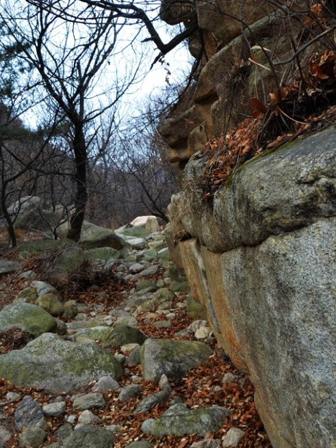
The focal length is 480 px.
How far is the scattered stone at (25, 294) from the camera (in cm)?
707.0
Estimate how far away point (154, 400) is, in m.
3.900
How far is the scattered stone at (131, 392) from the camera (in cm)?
410.9
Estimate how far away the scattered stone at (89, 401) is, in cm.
402.7
